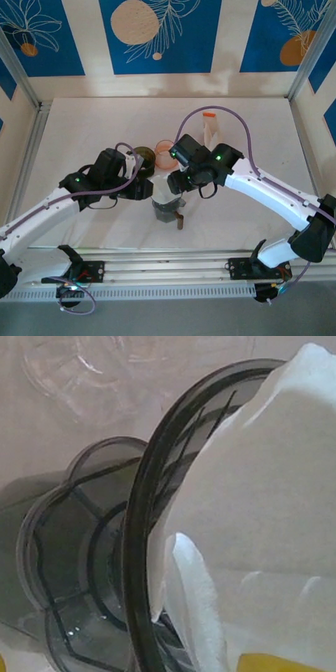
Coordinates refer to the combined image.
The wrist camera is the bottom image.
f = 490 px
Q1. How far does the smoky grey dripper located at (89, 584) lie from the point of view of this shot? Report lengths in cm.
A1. 16.8

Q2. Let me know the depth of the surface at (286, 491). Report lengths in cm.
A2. 15.6

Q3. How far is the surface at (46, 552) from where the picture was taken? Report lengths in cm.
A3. 16.2

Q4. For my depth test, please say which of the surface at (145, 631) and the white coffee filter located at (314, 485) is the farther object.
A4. white coffee filter located at (314, 485)

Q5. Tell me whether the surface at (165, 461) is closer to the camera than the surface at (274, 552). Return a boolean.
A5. True

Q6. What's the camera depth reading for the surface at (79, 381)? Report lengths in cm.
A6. 28.5

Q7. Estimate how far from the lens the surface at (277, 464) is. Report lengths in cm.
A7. 15.0

